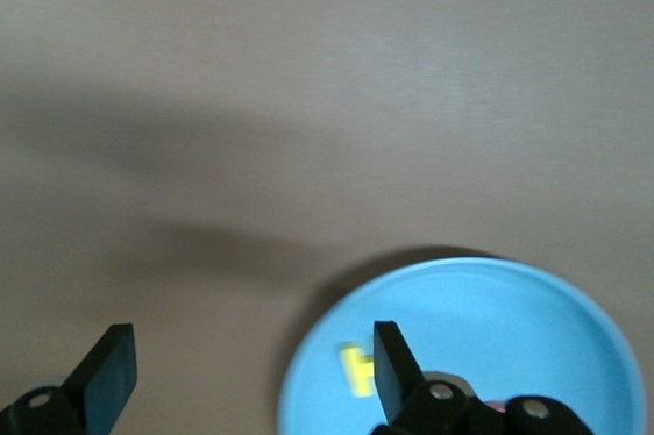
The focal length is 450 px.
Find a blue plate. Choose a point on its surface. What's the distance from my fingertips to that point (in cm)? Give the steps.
Where the fingertips would meet: at (254, 332), depth ≈ 16.4 cm
Blue plate: at (499, 323), depth ≈ 26.1 cm
Ahead = object depth − fingertip depth = 26.1 − 16.4 = 9.7 cm
Right of the fingertips ≈ 13.6 cm
Down from the fingertips ≈ 3.1 cm
Total distance = √(ahead² + right² + down²) = √(9.7² + 13.6² + 3.1²) = 17.0 cm
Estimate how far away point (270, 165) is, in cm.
25.4
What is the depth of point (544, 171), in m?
0.249
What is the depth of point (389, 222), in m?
0.256
